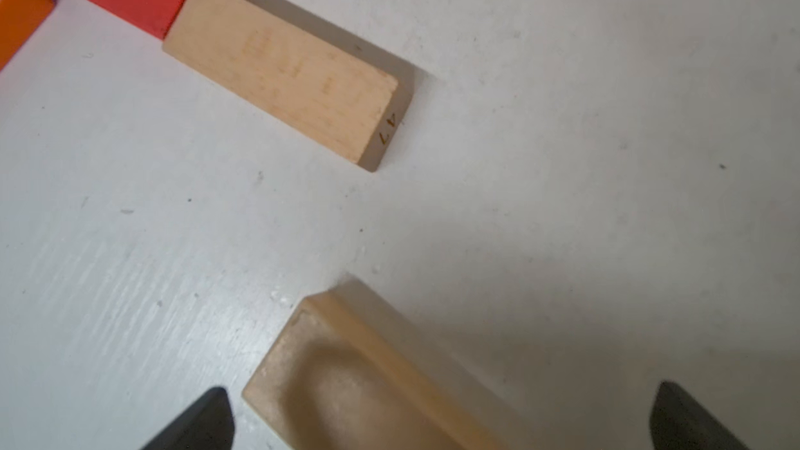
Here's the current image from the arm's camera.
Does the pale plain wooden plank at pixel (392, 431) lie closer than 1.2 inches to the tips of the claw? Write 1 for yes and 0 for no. 1
